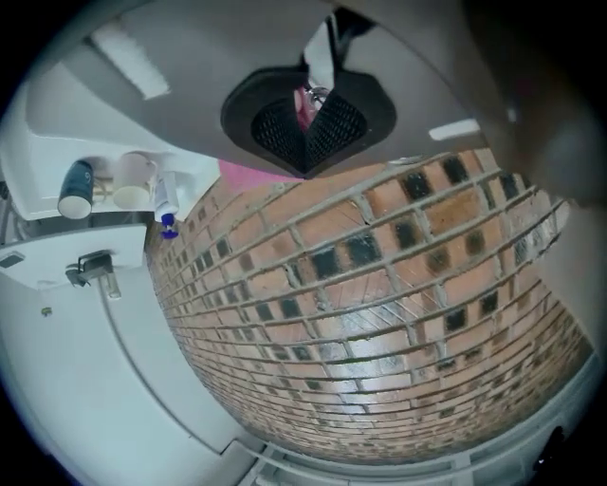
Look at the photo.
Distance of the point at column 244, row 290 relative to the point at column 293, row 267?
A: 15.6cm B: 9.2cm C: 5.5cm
A: 15.6cm
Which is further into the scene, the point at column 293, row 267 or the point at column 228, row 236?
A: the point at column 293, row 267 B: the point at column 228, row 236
B: the point at column 228, row 236
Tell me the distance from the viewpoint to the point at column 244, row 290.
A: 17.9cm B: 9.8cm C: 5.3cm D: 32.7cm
D: 32.7cm
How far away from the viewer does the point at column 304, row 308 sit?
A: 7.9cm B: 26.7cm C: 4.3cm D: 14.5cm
B: 26.7cm
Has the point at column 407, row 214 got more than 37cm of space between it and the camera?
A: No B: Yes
A: No
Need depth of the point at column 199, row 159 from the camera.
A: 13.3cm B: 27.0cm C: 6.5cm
B: 27.0cm
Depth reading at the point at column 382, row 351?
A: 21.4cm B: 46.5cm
A: 21.4cm
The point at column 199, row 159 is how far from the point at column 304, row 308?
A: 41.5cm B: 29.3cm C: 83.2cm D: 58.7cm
A: 41.5cm
